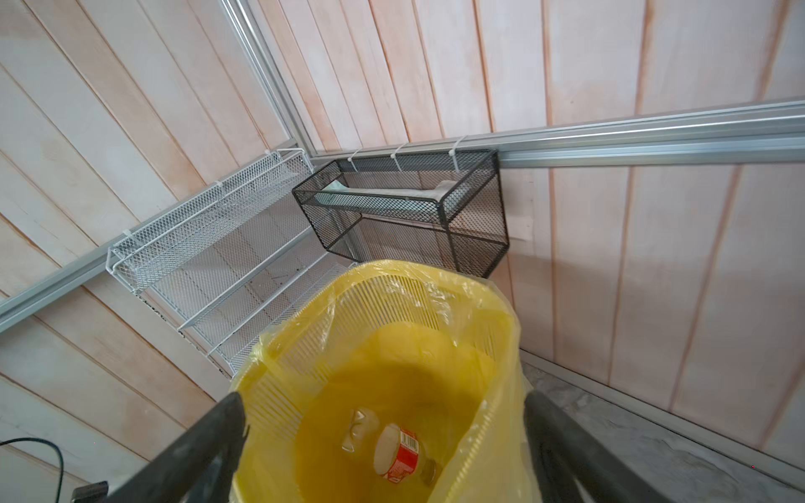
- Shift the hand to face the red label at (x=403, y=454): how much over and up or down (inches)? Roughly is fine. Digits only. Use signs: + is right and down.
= [1, 13]
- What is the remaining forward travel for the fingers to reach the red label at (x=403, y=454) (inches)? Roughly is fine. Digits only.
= 7
